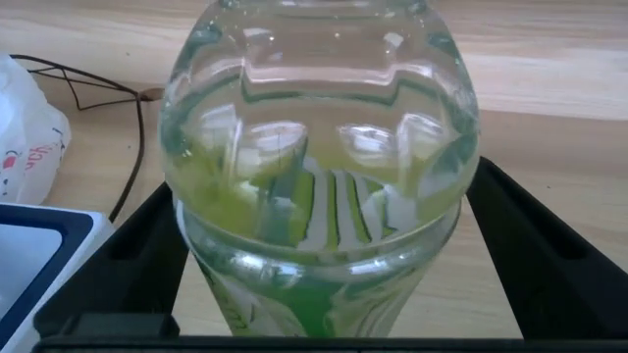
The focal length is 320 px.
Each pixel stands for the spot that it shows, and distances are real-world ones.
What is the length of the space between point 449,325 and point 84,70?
613 millimetres

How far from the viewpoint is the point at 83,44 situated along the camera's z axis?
497 mm

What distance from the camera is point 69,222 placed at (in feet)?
0.595

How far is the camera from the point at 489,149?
0.361 metres

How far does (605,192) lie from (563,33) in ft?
0.609

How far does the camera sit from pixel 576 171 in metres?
0.330

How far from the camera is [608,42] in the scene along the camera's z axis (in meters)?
0.361

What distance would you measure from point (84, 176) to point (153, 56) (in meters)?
0.243

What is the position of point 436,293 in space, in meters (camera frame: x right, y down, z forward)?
(0.086, 0.082, 0.224)

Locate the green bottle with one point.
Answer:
[319, 196]

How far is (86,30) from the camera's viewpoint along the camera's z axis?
48.2 cm

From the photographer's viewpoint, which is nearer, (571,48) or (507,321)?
(507,321)

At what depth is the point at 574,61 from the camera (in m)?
0.378

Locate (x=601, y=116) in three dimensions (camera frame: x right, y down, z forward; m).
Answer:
(0.367, -0.076, 0.410)

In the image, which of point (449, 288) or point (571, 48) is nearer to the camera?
point (449, 288)

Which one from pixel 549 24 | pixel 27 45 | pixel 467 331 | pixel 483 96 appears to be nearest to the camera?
pixel 467 331

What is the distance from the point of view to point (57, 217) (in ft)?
0.602

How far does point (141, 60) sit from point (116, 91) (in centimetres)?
6.2
